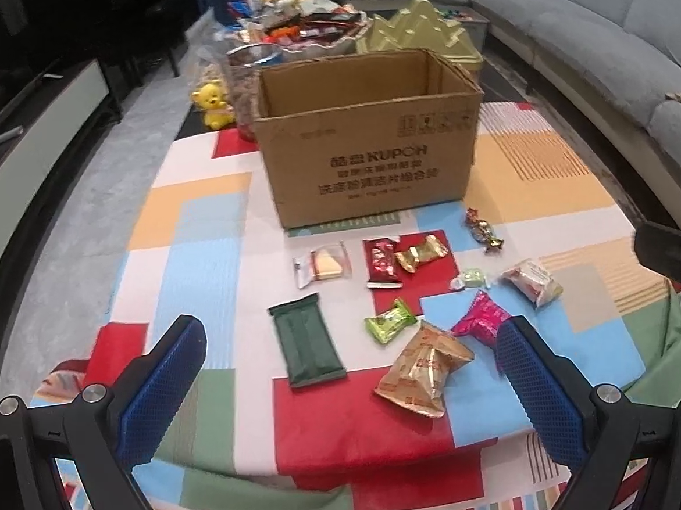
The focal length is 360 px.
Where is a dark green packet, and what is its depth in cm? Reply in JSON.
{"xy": [308, 350], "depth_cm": 31.3}
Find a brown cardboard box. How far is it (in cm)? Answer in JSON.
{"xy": [373, 132], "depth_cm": 34.4}
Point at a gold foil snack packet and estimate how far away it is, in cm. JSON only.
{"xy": [414, 381], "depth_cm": 26.6}
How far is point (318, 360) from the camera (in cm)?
30.7
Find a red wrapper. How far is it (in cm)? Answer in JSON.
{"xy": [379, 251], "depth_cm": 37.6}
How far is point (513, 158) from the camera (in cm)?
50.3
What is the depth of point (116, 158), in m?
1.335
